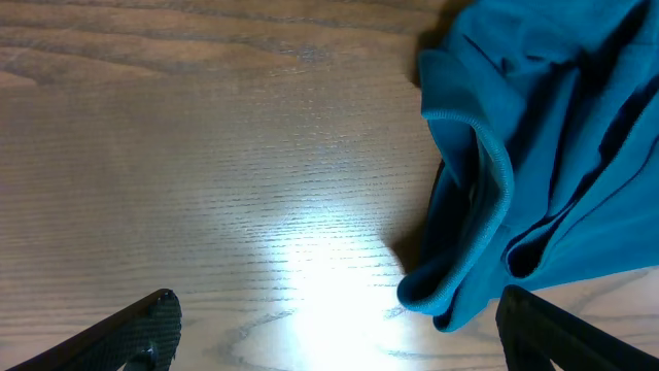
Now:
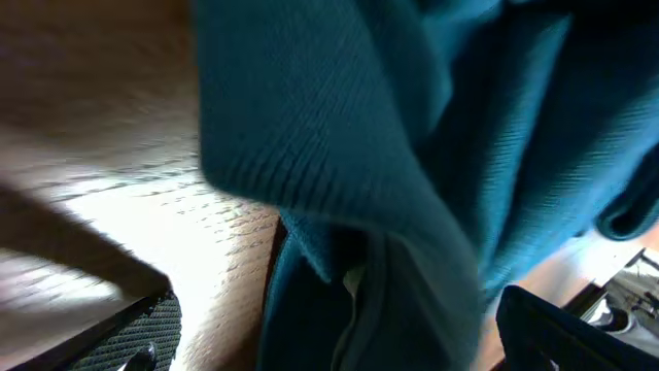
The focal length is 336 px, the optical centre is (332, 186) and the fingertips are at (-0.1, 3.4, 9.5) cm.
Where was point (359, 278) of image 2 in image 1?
[474, 189]
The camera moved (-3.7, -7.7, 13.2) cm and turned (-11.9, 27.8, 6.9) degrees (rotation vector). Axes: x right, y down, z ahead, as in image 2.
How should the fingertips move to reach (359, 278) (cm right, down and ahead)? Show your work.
Match in image 1: (474, 189)
Lens distortion: small
Without the rotation = (474, 189) rotated by (11.9, -27.8, -6.9) degrees = (299, 113)
Shift in y = 113 - 278 = -165 px
Pixels from centre = 113 - 186 = -73 px
Depth = (focal length * move down - pixels from centre * move ahead) / shift = (336 * (-7.7) - (-73) * 13.2) / (-165) = (-2587.2 - (-963.6)) / (-165) = -1623.6 / (-165) = 9.8 cm
Right of the camera = (x - centre x) * depth / focal length = (359 - 332) * 9.8 / 336 = 0.8 cm
Down from the camera = (y - centre y) * depth / focal length = (278 - 186) * 9.8 / 336 = 2.7 cm
Offset = (right, down, depth) - fingertips = (0.8, 2.7, 9.8) - (-0.1, 3.4, 9.5) = (0.9, -0.7, 0.3) cm
Between the fingers? maybe
